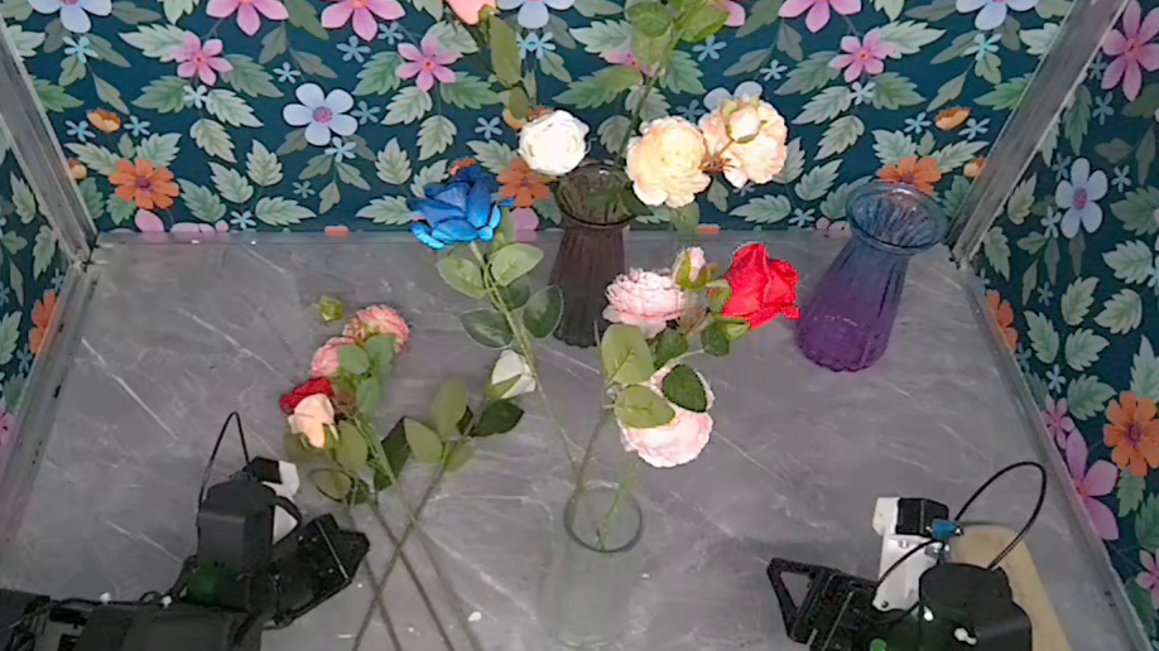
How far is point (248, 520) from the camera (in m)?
0.751
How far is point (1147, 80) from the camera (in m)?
0.938
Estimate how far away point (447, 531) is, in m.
0.963
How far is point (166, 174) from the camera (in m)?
1.186
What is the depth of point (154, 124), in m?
1.122
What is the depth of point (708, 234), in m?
1.250
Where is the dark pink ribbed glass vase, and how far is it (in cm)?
(590, 203), 93.0 cm
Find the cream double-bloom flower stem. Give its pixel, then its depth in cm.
(672, 159), 77.6 cm
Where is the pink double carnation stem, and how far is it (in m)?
(662, 406), 0.640 m
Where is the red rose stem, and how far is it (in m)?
(761, 288), 0.595 m
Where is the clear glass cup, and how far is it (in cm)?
(601, 531), 79.2 cm
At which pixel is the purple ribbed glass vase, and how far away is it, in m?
(847, 318), 1.102 m
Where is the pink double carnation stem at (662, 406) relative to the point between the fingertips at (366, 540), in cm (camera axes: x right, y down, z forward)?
24.0, -16.3, -29.9
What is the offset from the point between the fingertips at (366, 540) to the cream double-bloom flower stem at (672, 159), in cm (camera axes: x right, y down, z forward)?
27.6, -35.8, -16.3
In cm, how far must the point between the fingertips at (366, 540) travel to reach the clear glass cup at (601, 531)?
26.6
